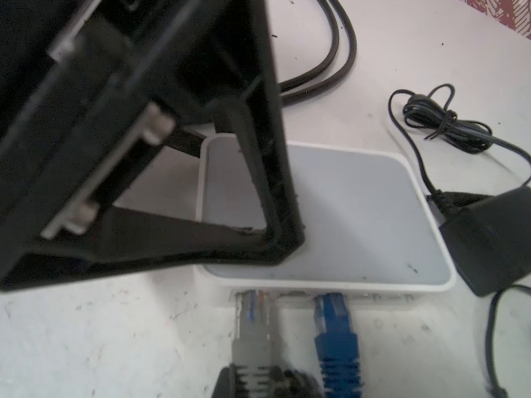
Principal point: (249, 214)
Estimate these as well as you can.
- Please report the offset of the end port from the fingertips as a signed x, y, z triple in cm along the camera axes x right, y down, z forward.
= (0.1, -2.5, 0.7)
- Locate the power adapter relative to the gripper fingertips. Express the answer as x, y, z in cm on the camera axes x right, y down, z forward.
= (11.4, -4.1, 3.1)
